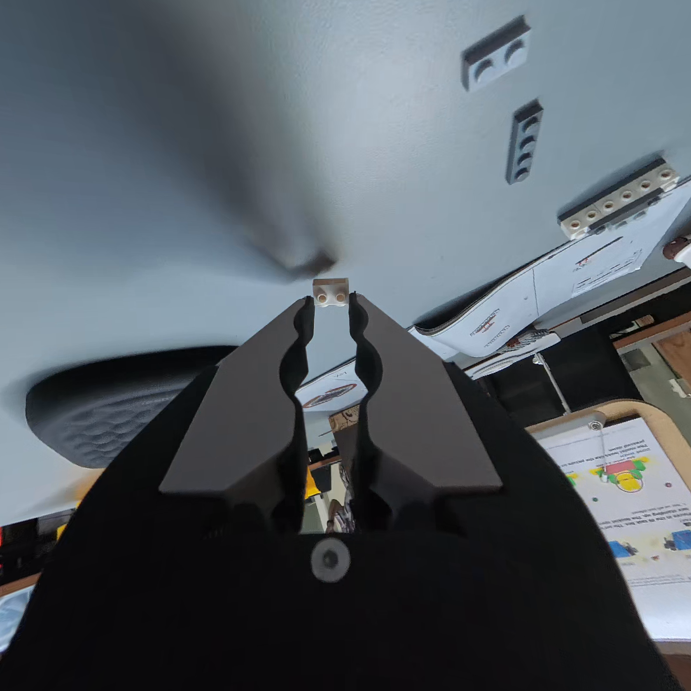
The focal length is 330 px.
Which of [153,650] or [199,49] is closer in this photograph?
[153,650]

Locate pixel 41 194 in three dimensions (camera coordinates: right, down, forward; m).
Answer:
(-0.075, -0.037, 0.078)

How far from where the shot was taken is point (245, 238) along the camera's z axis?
11.5cm

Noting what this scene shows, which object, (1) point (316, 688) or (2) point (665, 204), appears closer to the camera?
(1) point (316, 688)

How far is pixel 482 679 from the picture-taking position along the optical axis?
0.042 metres

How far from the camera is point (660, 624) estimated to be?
52.5cm

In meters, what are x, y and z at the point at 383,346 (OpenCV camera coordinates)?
(0.012, 0.000, 0.103)

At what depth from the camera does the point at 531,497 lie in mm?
65

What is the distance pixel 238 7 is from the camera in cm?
6.0

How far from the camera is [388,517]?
0.333 m

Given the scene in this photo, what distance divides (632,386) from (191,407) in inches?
53.14

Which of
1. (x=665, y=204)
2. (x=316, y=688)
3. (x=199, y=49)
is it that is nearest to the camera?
(x=316, y=688)

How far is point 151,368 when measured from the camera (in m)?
0.163

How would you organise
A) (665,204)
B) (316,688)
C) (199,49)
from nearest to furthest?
(316,688)
(199,49)
(665,204)

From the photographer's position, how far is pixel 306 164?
3.80 inches

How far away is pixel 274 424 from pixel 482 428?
4.8 centimetres

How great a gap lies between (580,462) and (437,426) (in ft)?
1.779

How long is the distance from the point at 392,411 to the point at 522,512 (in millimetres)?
32

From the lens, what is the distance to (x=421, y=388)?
3.49 inches

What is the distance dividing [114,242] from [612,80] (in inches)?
6.66

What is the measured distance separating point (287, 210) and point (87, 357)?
4.61 inches

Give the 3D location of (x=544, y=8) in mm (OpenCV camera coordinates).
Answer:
(49, -84, 80)

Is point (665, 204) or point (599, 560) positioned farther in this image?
point (665, 204)
